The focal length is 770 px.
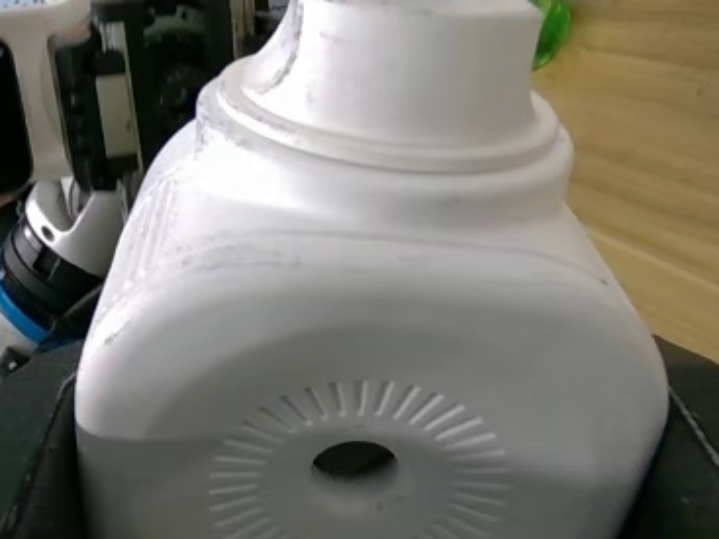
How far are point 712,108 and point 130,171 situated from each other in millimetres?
260

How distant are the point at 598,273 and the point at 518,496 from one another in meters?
0.024

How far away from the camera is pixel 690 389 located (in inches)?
3.15

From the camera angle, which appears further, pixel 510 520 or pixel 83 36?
pixel 83 36

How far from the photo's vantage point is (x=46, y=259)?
31.3 centimetres

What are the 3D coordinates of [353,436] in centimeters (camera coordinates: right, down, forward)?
(-0.1, 1.6, 7.4)

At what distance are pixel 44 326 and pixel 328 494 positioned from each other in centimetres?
28.7

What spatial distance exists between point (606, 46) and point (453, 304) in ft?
1.215

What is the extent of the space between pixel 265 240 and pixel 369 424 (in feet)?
0.067

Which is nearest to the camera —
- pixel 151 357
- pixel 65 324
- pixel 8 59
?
pixel 151 357

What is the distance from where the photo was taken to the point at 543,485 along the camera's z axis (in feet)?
0.253

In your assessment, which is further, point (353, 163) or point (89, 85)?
point (89, 85)

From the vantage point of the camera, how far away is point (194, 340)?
0.212 feet

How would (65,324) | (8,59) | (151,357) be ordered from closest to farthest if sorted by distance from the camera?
(151,357)
(8,59)
(65,324)

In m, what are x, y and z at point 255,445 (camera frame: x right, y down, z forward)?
(-0.010, 0.017, 0.073)

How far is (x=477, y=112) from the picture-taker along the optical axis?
0.223 feet

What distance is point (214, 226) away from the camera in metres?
0.068

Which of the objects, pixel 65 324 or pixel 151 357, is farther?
pixel 65 324

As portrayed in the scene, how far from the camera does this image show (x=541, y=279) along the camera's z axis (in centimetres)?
6.7

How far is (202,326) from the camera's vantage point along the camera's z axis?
64mm

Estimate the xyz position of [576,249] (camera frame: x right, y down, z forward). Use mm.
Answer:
(20, -2, 73)

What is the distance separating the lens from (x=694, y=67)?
0.354m
